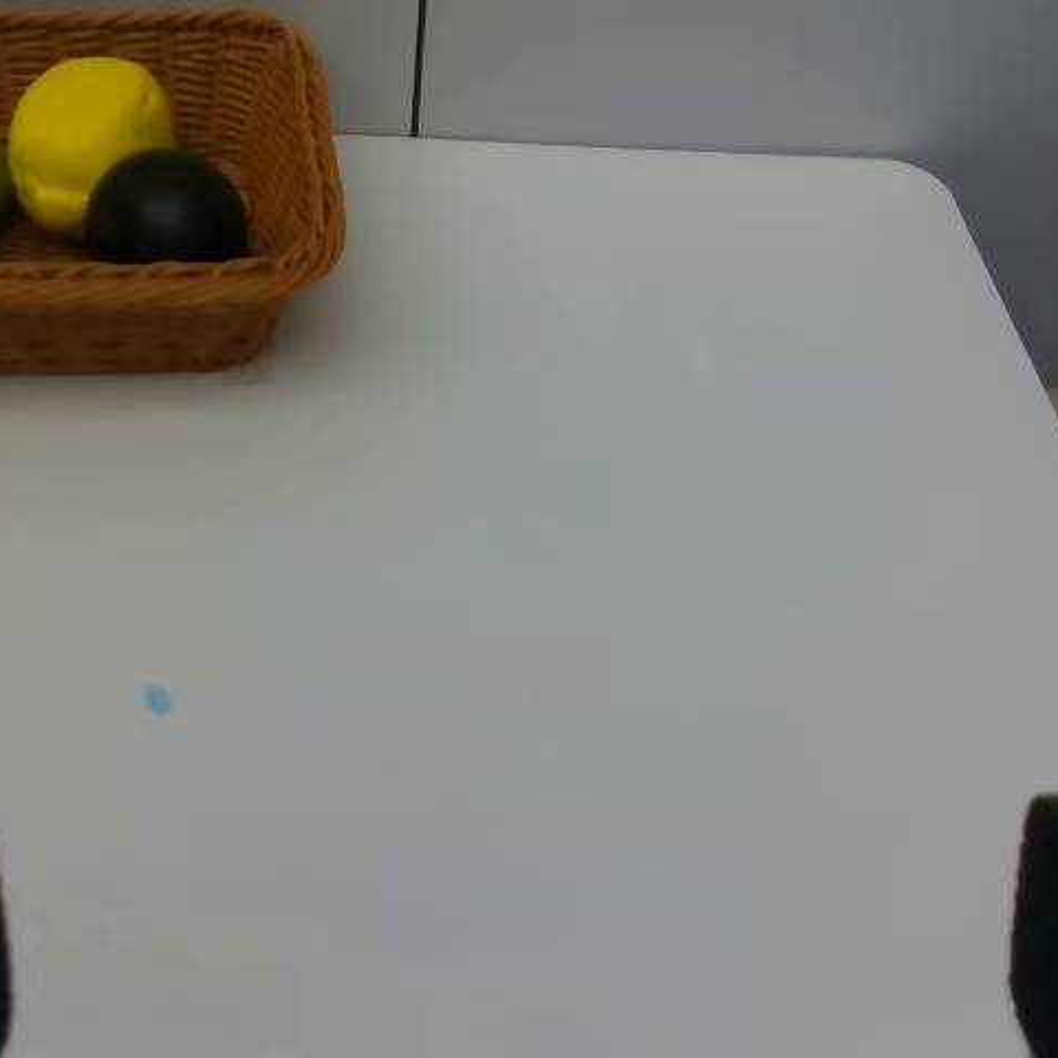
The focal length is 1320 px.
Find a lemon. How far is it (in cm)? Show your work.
Pixel: (95, 111)
Edge pixels: (18, 195), (149, 70)
Span in pixels = sqrt((149 - 18)^2 + (195 - 70)^2) = 181 px
Physical span: about 7.6 cm
Depth = focal length * physical span / span in pixels = 1320 * 7.6 / 181 = 55.4 cm
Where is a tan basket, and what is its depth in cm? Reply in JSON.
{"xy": [40, 307], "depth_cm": 47.7}
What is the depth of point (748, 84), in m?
0.67
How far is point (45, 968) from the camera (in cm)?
38.1
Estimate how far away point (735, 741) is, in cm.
45.1
